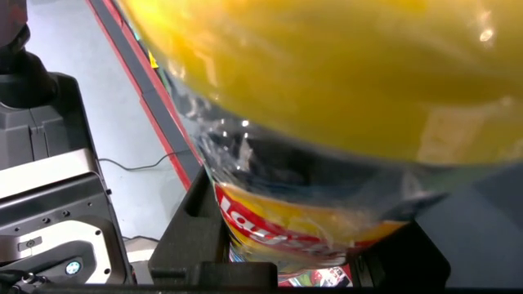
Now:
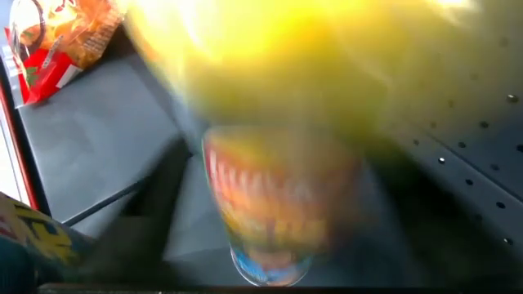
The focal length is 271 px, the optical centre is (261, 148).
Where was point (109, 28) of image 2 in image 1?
out of view
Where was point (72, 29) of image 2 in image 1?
out of view
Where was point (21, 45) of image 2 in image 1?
out of view
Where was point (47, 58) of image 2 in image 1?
out of view
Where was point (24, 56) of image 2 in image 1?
out of view
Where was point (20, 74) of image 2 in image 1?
out of view
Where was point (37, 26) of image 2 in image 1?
out of view
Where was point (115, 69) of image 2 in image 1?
out of view
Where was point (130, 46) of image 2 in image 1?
out of view
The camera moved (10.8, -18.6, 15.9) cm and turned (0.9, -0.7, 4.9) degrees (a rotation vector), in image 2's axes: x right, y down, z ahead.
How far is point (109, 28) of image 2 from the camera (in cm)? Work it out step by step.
In image 1: out of view, so can't triangulate
Estimated depth: about 31.2 cm
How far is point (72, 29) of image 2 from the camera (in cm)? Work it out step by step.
In image 1: out of view, so can't triangulate
Estimated depth: about 29.7 cm
